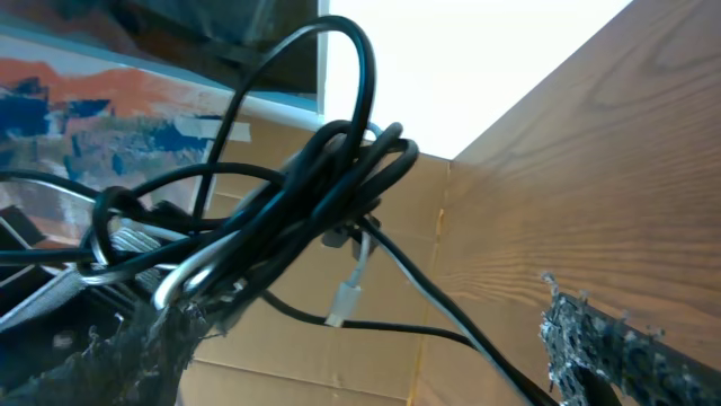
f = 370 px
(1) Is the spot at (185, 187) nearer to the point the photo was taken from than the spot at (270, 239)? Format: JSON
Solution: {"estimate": false}
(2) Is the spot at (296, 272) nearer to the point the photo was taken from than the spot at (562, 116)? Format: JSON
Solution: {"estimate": false}
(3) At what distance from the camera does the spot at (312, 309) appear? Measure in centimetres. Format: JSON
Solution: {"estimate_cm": 87.1}
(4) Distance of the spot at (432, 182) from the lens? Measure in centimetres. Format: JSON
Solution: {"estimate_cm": 96.2}
